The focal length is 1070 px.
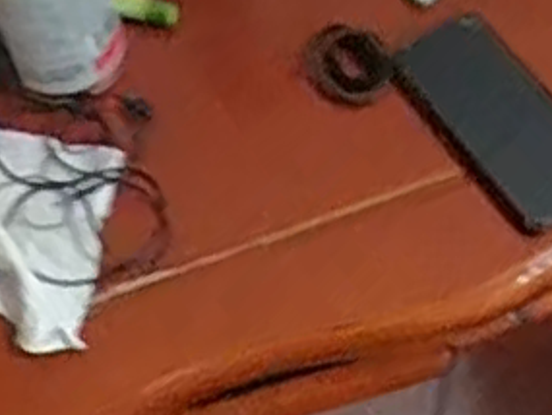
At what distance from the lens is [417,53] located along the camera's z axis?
0.877 metres

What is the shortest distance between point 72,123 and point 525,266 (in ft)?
1.085

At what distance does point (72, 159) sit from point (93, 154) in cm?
1.7

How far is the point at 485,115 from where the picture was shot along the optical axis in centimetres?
86.3

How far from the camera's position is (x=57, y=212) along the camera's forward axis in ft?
2.368

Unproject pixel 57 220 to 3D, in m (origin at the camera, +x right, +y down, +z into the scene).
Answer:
(-0.147, 0.008, 0.717)

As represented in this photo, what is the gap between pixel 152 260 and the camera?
0.714m

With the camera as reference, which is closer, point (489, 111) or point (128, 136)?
point (128, 136)

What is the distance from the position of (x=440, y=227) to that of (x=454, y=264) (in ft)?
0.091

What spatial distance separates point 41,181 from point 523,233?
32.7 centimetres

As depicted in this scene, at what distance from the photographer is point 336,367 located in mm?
703

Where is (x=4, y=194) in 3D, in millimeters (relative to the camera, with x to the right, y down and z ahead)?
(-186, -9, 732)

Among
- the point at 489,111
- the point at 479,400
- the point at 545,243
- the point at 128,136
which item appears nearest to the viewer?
the point at 545,243

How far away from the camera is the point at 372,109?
0.800 m

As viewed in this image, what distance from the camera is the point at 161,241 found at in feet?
2.347

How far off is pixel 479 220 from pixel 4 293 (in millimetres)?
314

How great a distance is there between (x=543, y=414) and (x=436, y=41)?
0.596 metres

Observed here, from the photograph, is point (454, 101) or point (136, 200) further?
point (454, 101)

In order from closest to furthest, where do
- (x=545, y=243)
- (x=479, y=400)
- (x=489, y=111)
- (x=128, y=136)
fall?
1. (x=545, y=243)
2. (x=128, y=136)
3. (x=489, y=111)
4. (x=479, y=400)

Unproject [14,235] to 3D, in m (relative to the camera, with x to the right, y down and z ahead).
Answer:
(-0.175, 0.019, 0.715)

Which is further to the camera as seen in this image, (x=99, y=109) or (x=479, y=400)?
(x=479, y=400)

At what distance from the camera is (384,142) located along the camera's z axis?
80.6 cm

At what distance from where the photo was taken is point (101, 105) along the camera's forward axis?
0.768 metres
